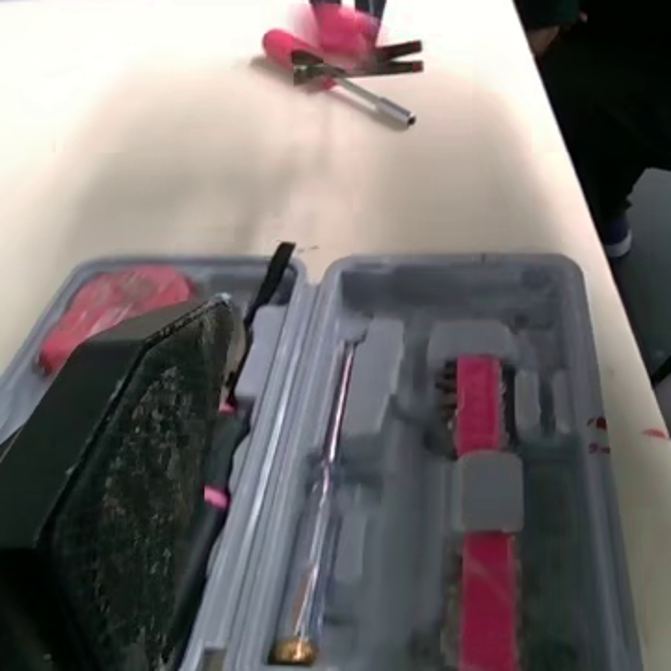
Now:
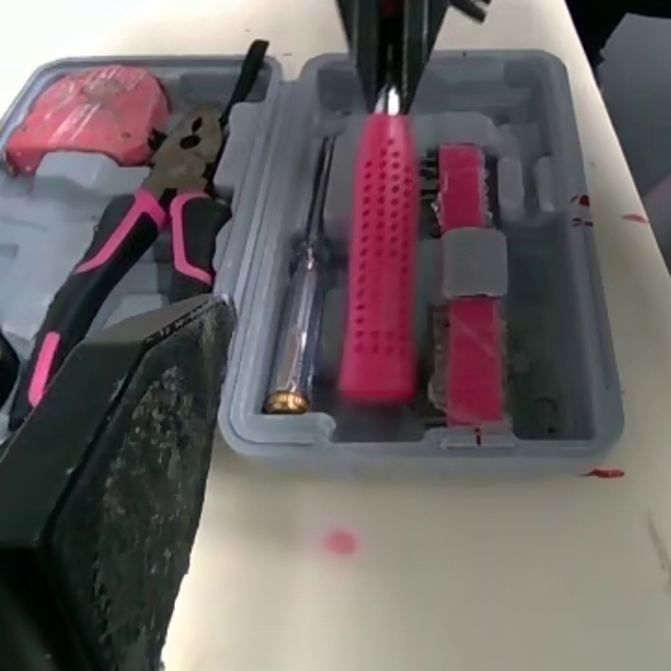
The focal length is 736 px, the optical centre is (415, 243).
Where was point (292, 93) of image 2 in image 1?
[316, 296]
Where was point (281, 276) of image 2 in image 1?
[296, 500]
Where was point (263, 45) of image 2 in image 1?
[289, 247]
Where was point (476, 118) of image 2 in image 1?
[494, 326]
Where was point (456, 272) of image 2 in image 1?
[471, 501]
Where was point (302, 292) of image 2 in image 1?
[316, 519]
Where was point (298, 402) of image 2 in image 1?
[306, 651]
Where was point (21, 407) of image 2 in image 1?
hidden
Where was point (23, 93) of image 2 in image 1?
[61, 292]
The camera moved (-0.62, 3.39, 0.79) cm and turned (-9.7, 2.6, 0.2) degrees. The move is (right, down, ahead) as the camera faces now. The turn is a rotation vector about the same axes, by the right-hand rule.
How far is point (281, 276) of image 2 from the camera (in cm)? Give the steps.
Same point in image 1: (296, 500)
Lens distortion: small
With the camera's turn undone = (296, 500) rotated by (9.7, -2.6, -0.2) degrees = (268, 369)
Parallax in y = 369 - 276 = 93 px
Pixels from centre = 369 - 243 = 126 px
Depth = (focal length * move down - pixels from centre * move ahead) / parallax = (736 * 3.39 - 126 * 0.79) / 93 = (2495.04 - 99.54) / 93 = 2395.5 / 93 = 25.8 cm
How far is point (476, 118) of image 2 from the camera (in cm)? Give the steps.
Same point in image 1: (494, 326)
Lens distortion: small
With the camera's turn undone = (494, 326) rotated by (9.7, -2.6, -0.2) degrees = (460, 201)
Parallax in y = 201 - 118 = 83 px
Pixels from centre = 201 - 243 = -42 px
Depth = (focal length * move down - pixels from centre * move ahead) / parallax = (736 * 3.39 - (-42) * 0.79) / 83 = (2495.04 - (-33.18)) / 83 = 2528.22 / 83 = 30.5 cm
